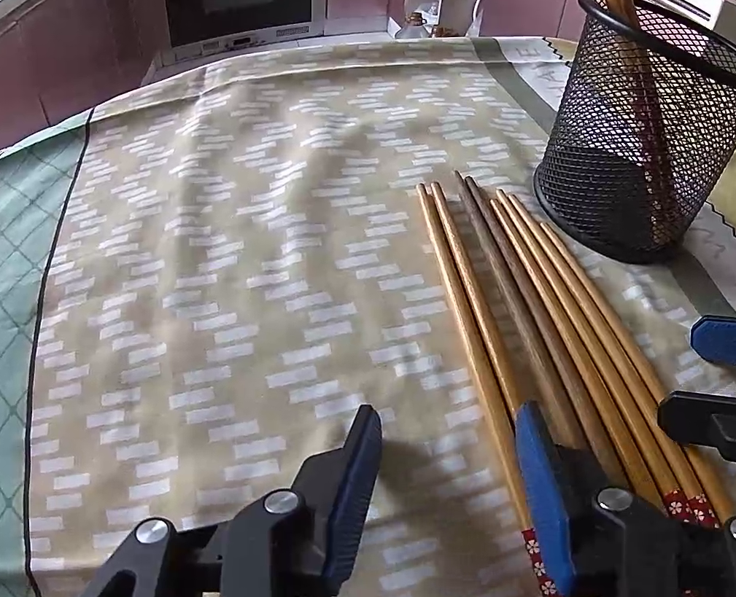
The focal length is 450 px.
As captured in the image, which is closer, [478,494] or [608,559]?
[608,559]

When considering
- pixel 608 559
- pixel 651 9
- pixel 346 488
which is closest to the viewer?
pixel 608 559

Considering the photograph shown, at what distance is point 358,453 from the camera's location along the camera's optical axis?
0.101m

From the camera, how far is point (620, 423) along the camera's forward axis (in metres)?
0.123

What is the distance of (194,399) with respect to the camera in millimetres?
137

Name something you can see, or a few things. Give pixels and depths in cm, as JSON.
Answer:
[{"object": "tablecloth", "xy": [189, 267], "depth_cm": 17.0}, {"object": "chopsticks", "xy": [539, 326], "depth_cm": 15.0}]

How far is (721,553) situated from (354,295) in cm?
13.8

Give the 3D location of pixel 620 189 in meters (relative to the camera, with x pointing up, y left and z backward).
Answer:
(0.044, -0.098, -0.154)

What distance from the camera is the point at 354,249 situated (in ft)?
0.577

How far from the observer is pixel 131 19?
1526mm

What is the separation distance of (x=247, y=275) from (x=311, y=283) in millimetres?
26

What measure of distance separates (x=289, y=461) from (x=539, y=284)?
0.355 feet

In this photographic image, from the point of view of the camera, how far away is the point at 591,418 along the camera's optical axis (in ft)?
0.410

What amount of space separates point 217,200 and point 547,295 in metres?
0.148

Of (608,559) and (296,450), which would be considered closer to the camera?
(608,559)

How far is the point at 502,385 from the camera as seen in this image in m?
0.136

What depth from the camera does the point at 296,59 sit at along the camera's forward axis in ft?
0.881

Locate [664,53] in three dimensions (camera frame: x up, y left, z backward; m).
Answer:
(0.081, -0.091, -0.105)
